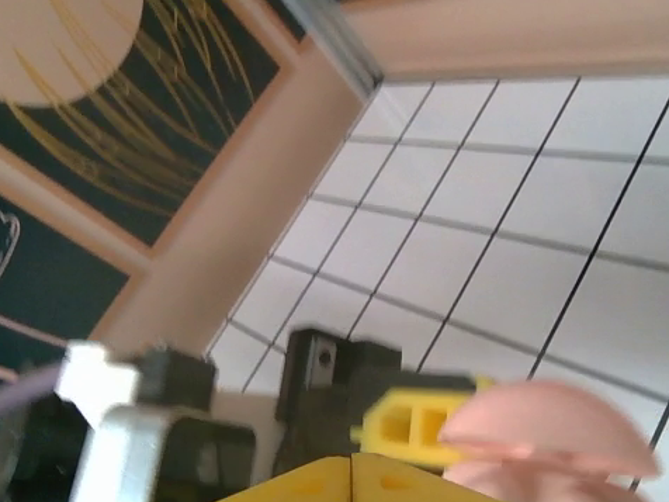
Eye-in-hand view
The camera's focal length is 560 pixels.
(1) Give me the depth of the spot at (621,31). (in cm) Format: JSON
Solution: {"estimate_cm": 55.7}
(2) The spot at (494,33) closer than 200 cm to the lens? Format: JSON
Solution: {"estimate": true}
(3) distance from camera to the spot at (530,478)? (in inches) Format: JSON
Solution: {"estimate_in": 5.0}
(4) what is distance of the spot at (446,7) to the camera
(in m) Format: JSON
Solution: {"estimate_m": 0.669}
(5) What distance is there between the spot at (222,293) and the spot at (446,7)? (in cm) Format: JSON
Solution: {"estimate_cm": 46.1}
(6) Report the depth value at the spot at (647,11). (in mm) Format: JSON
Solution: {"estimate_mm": 524}
